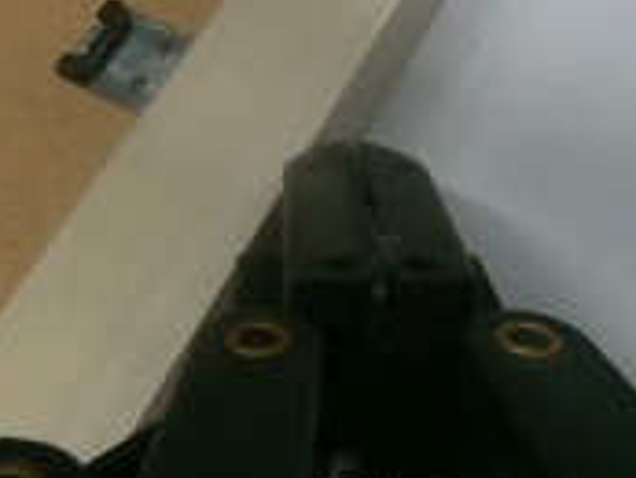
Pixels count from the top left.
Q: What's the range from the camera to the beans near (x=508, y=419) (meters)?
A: I can't tell, because I don't see any beans.
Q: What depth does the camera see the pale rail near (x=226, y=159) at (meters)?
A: 0.105 m
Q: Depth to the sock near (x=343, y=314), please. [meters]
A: I'd need a view that shows the sock, and this one doesn't.
